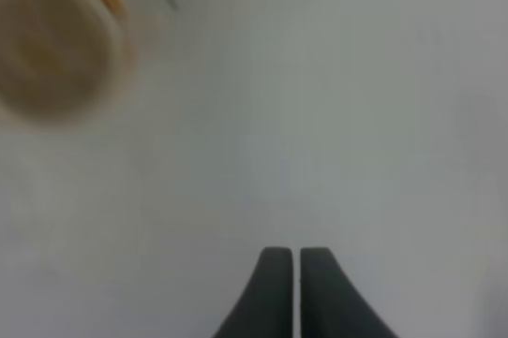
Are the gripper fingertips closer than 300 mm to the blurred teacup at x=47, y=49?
Yes.
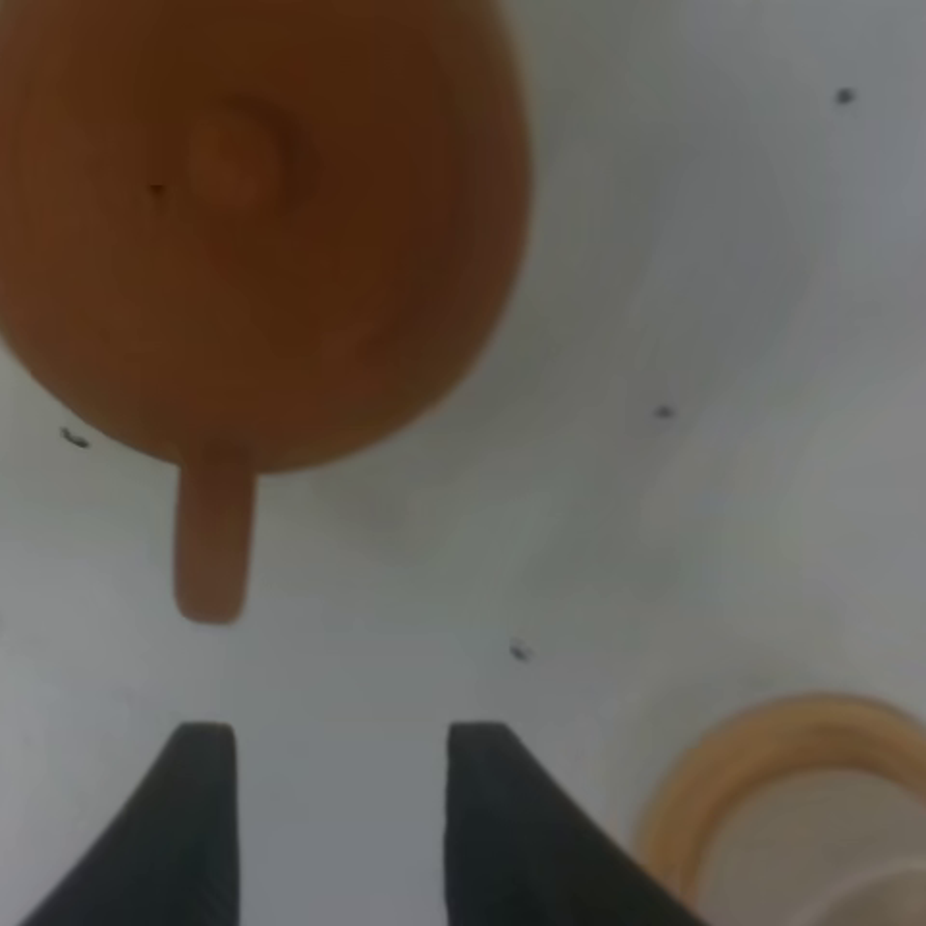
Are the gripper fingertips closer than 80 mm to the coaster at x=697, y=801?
No.
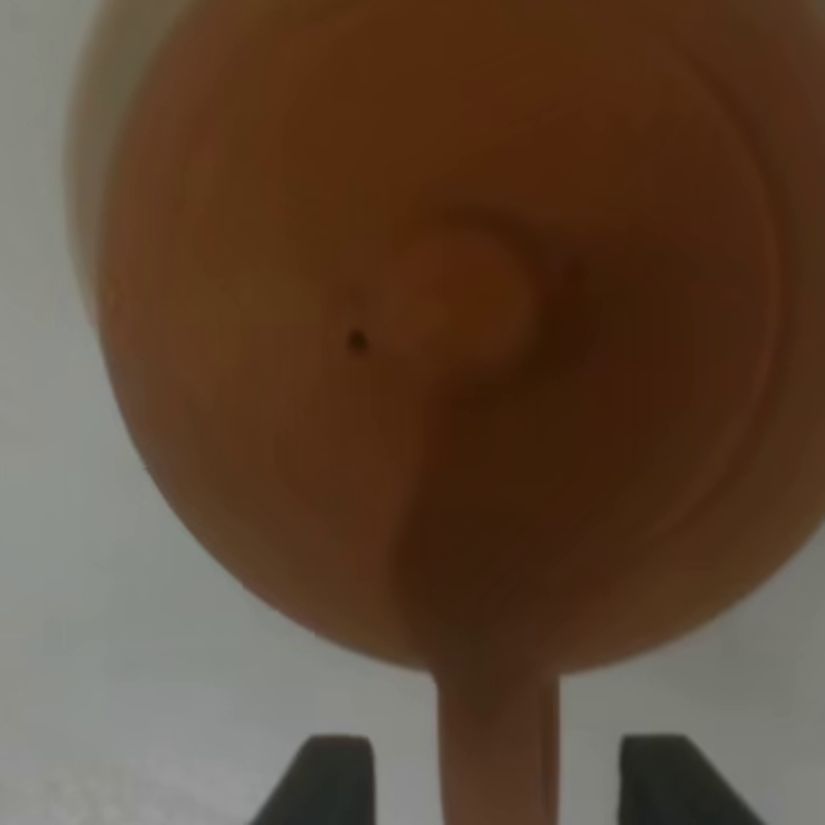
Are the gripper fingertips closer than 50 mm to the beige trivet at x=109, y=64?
No.
